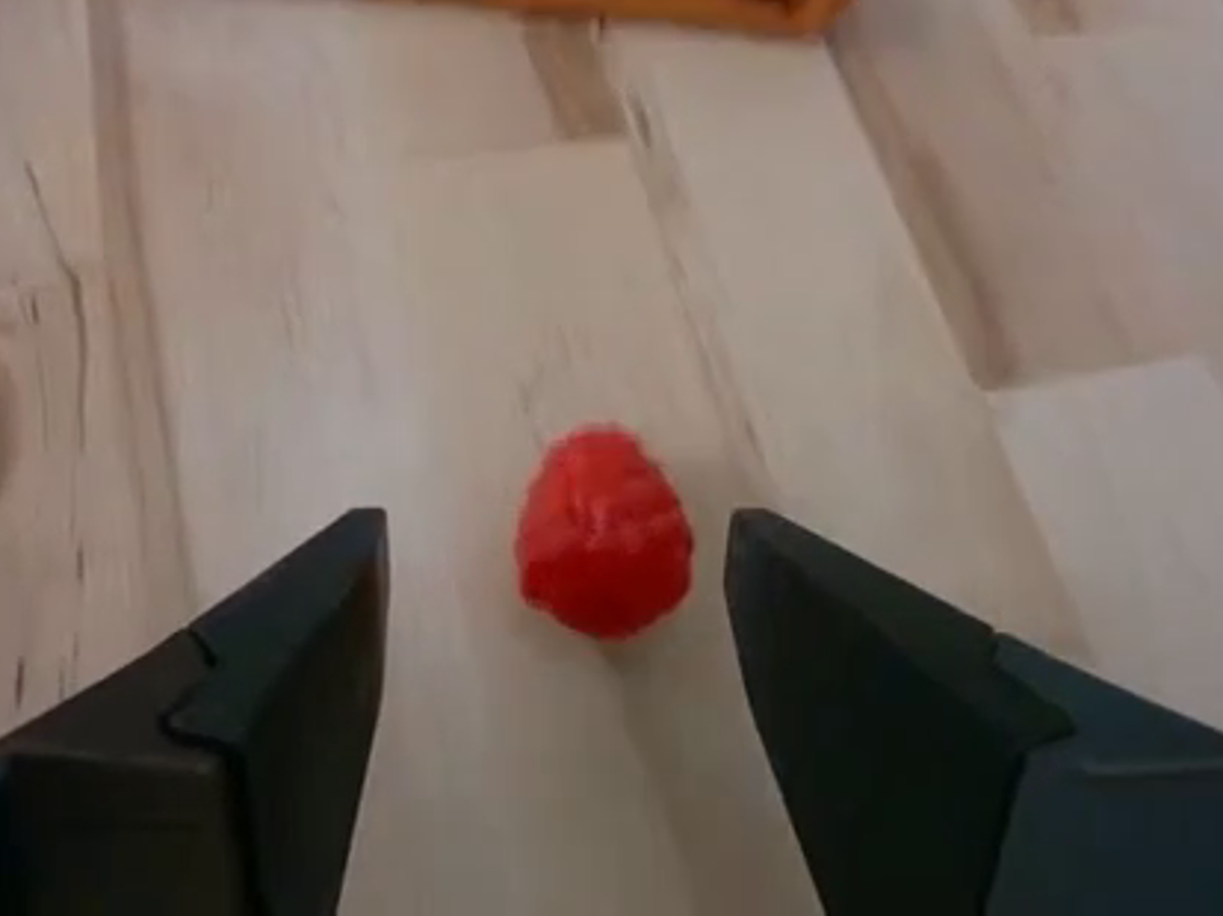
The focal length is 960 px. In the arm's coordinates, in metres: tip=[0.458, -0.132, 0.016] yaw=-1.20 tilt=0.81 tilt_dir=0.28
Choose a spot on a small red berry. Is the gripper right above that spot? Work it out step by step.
Small red berry: pixel (604, 536)
Spot straight below the gripper: (559, 588)
Error right in the picture ~ 0.004 m
Error up in the picture ~ 0.005 m
Picture right, in the arm's axes = (cos(yaw), sin(yaw)) = (cos(-1.20), sin(-1.20)) = (0.362, -0.932)
Picture up, in the arm's axes = (-sin(yaw), cos(yaw)) = (0.932, 0.362)
Move = error right * picture right + error up * picture up = 0.004 * (0.362, -0.932) + 0.005 * (0.932, 0.362) = (0.006, -0.002) m
Goal = tip + move = (0.458, -0.132) + (0.006, -0.002) = (0.464, -0.134) m
Distance to move = sqrt(0.006**2 + (-0.002)**2) = 0.006 m
Lined up (within 0.02 m)? 0.006 < 0.02, so yes
